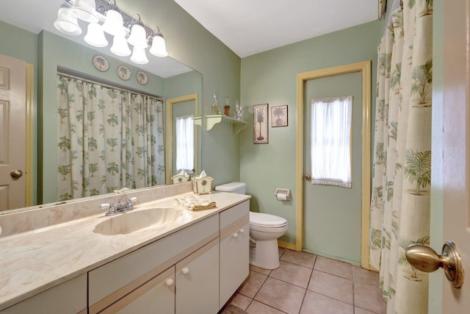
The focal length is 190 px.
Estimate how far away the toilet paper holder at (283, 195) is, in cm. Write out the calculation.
Opposite edges: (274, 194), (291, 194)
True size ≈ 20.0 cm
Size in the image = 291 - 274 = 17 px
Distance = focal length · true size / size in the image = 190 · 20.0 / 17 = 223.5 cm
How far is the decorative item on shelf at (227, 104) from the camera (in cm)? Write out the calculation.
Opposite edges: (226, 94), (226, 116)
True size ≈ 25.5 cm
Size in the image = 116 - 94 = 22 px
Distance = focal length · true size / size in the image = 190 · 25.5 / 22 = 220.2 cm
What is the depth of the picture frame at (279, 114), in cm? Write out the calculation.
Opposite edges: (279, 105), (279, 127)
True size ≈ 27.1 cm
Size in the image = 127 - 105 = 22 px
Distance = focal length · true size / size in the image = 190 · 27.1 / 22 = 234.0 cm
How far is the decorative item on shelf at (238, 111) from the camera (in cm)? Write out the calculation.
Opposite edges: (238, 101), (237, 119)
True size ≈ 23.0 cm
Size in the image = √((238 - 237)² + (119 - 101)²) = 18 px
Distance = focal length · true size / size in the image = 190 · 23.0 / 18 = 242.8 cm
